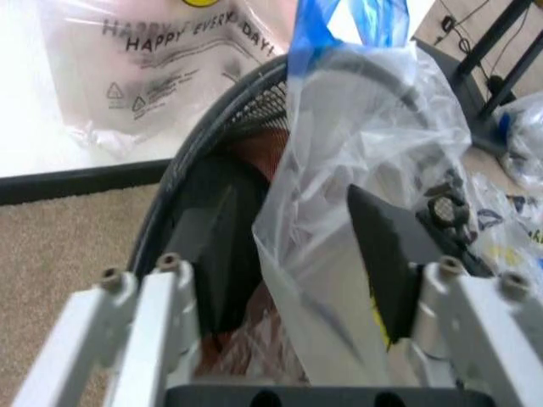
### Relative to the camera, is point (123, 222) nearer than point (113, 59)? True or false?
false

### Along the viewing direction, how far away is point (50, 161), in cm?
43.6

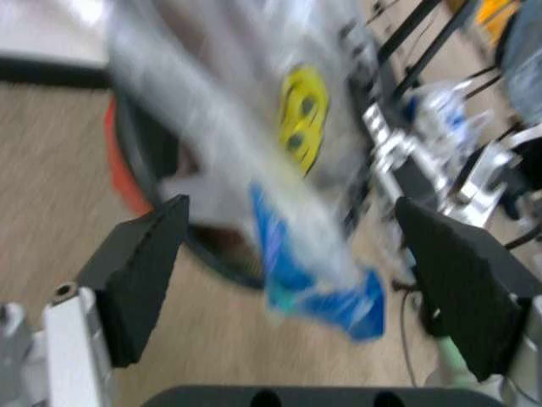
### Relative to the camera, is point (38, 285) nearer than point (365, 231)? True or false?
true

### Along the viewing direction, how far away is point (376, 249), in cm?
90.0

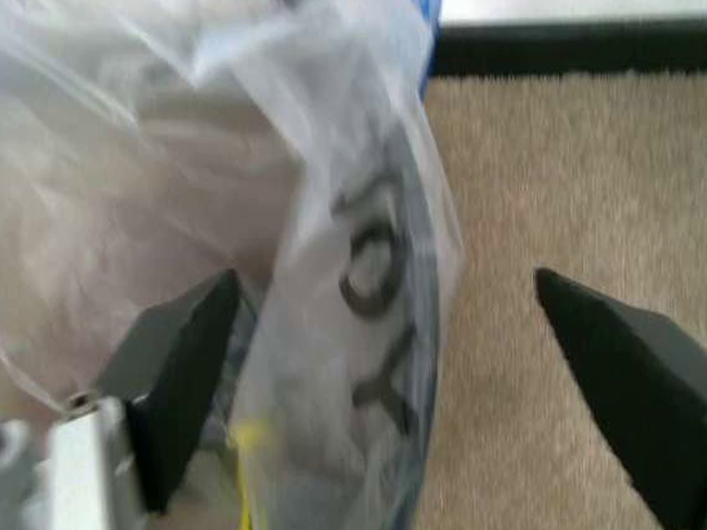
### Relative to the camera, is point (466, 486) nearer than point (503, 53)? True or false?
true

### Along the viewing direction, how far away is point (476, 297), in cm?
36.9

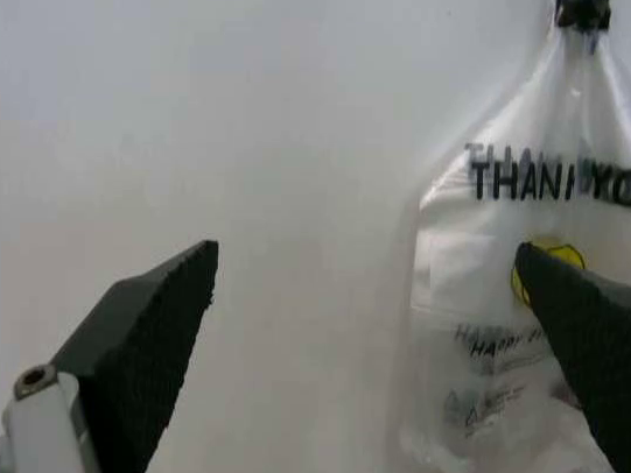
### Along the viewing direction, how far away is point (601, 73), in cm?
38.4

